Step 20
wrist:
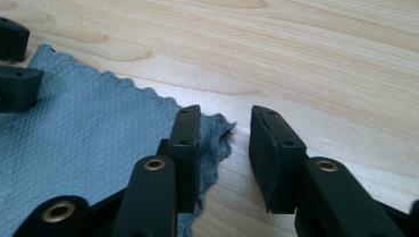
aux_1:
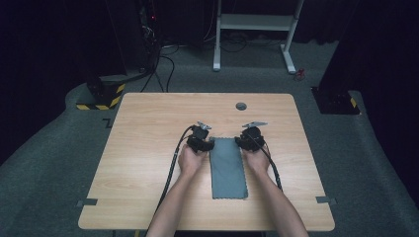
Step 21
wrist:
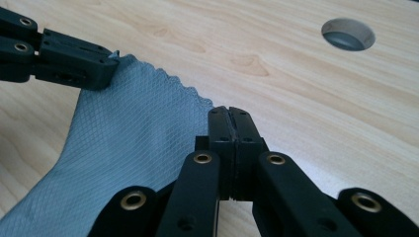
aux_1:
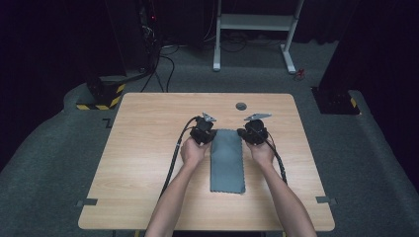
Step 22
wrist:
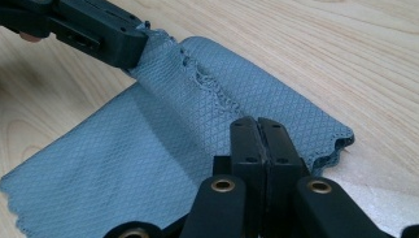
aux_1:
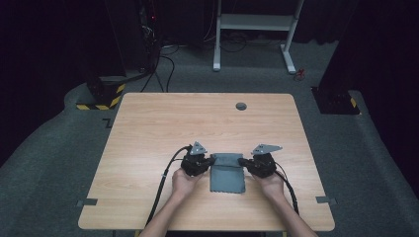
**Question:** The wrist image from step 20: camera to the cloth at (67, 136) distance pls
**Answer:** 4.8 inches

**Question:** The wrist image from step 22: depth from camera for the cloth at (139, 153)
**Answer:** 5.8 inches

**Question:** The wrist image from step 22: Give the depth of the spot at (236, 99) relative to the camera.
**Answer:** 5.4 inches

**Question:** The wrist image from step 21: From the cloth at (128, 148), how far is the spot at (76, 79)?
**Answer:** 2.0 inches

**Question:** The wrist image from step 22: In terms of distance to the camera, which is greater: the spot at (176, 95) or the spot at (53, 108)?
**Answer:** the spot at (53, 108)

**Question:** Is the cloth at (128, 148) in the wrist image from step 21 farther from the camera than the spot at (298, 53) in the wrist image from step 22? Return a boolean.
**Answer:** false

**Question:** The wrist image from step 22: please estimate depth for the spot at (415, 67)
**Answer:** 6.1 inches

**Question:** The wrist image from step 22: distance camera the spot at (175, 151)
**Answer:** 5.6 inches

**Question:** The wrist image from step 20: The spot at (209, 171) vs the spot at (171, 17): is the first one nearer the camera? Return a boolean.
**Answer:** true

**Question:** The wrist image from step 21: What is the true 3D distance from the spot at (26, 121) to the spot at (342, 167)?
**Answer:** 10.2 inches

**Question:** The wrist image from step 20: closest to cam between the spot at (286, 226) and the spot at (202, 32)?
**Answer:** the spot at (286, 226)

